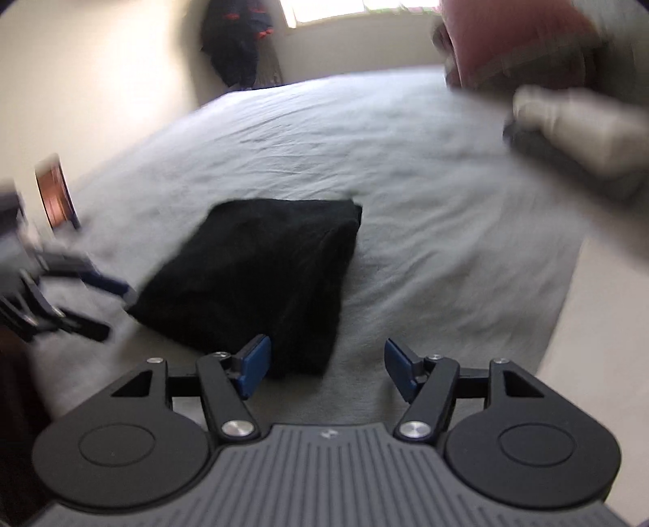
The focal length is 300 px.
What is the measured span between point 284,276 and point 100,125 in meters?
2.193

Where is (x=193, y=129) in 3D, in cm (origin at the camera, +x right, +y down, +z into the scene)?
(-52.2, -54.3, 100.5)

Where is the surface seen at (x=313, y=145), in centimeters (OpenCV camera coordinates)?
(-2.3, -20.9, 48.1)

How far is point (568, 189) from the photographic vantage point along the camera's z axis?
246 millimetres

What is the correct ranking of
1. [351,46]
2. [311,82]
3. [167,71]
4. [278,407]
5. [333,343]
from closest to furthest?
1. [278,407]
2. [333,343]
3. [311,82]
4. [167,71]
5. [351,46]

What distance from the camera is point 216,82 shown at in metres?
2.237

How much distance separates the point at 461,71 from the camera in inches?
23.64

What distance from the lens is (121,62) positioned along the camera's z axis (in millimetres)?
1409

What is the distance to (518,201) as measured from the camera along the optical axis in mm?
248

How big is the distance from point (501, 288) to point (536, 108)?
270mm

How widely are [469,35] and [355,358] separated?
0.772 meters

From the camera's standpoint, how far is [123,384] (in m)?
0.062

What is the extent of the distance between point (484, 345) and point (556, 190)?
0.225 meters

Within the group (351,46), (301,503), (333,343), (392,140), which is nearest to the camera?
(301,503)

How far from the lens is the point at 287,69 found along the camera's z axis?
2.391 m

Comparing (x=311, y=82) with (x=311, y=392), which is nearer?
(x=311, y=392)

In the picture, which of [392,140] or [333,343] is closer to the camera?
[333,343]

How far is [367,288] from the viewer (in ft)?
0.678

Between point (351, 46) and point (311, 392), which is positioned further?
point (351, 46)

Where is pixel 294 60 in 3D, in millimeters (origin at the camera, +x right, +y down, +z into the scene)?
(-302, -1941, 2305)

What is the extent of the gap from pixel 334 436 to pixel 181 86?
107.66 inches

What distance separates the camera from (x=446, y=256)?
21.3cm

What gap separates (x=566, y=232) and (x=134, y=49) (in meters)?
2.646
